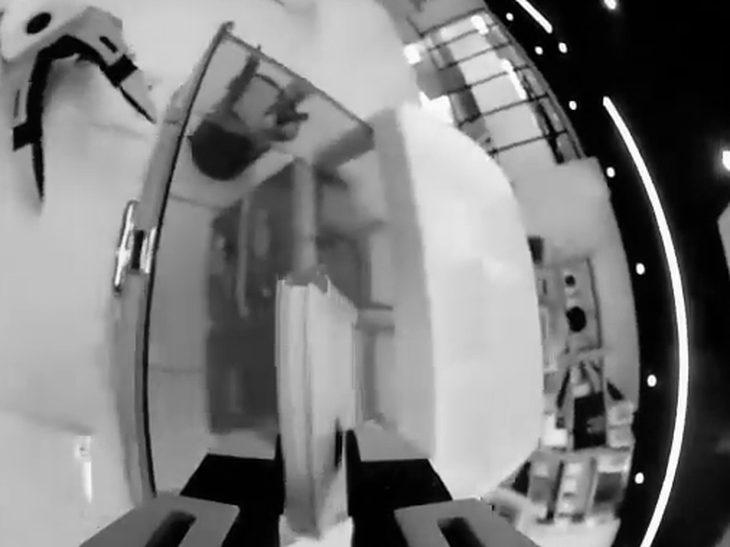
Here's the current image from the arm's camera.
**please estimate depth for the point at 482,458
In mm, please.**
138mm

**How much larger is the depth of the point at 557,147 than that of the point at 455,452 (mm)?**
4036mm

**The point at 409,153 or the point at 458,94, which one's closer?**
The point at 409,153

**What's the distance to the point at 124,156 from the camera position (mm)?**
216mm

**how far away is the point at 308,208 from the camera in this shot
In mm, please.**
195mm

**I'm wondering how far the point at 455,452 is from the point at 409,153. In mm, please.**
152mm

